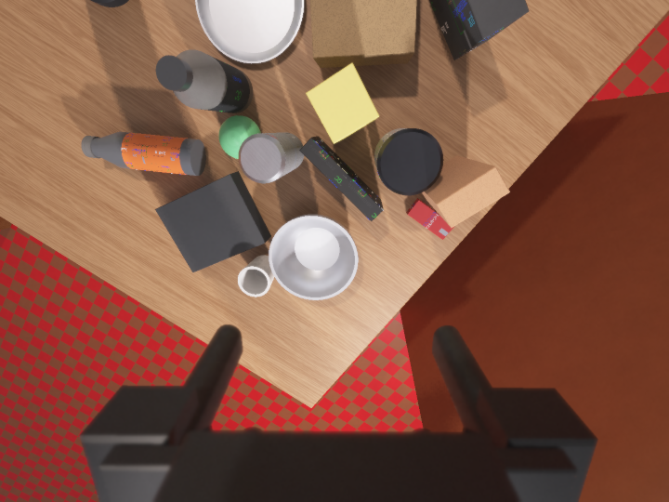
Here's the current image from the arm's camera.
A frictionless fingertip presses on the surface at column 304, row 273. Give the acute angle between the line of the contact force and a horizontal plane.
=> approximately 50°
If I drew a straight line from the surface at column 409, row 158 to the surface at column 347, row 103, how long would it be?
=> approximately 9.3 centimetres
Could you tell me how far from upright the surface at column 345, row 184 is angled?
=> approximately 90°
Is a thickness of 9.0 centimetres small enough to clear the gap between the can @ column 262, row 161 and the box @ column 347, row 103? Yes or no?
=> no
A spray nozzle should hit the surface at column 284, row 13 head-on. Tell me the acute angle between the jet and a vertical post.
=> approximately 0°
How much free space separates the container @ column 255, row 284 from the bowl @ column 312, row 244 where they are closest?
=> approximately 0.5 centimetres
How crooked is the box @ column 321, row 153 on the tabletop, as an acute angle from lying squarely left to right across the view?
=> approximately 44°
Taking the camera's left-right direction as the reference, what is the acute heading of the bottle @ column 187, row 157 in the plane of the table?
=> approximately 5°
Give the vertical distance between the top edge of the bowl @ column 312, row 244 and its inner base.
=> approximately 4.5 centimetres
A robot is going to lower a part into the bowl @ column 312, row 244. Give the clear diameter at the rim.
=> approximately 12.1 centimetres
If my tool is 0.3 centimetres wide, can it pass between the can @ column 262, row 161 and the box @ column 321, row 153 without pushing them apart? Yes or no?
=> yes
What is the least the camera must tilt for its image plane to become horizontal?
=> approximately 20°
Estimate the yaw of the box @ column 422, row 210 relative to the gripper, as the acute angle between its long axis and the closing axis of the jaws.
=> approximately 35°
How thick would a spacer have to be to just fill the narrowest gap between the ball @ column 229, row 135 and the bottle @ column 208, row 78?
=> approximately 0.6 centimetres
